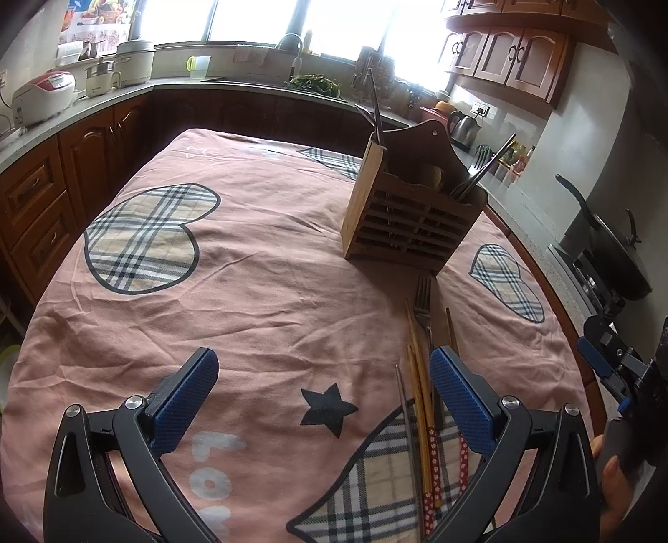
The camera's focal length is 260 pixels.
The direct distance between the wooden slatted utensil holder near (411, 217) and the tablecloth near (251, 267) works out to 18cm.
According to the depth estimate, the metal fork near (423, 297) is 30cm from the camera.
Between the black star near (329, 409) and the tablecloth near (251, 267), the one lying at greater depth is the tablecloth.
